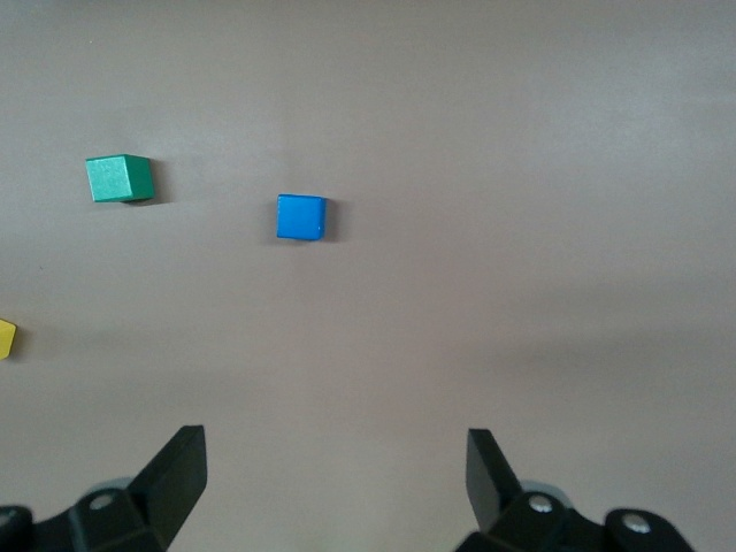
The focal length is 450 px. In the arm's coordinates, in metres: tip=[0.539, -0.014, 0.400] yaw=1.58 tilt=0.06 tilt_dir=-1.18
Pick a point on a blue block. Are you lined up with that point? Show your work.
Blue block: pixel (300, 215)
Spot straight below the gripper: (378, 280)
Error right in the picture ≈ -0.085 m
Error up in the picture ≈ 0.083 m
Picture right, in the arm's axes = (cos(yaw), sin(yaw)) = (cos(1.58), sin(1.58)) = (-0.009, 1.000)
Picture up, in the arm's axes = (-sin(yaw), cos(yaw)) = (-1.000, -0.009)
Move = error right × picture right + error up × picture up = -0.085 × (-0.009, 1.000) + 0.083 × (-1.000, -0.009) = (-0.082, -0.086) m
New position = tip + move = (0.539, -0.014) + (-0.082, -0.086) = (0.457, -0.100) m
Length of the move = √((-0.082)² + (-0.086)²) = 0.119 m
Lined up (within 0.02 m)? 0.119 ≥ 0.02, so no
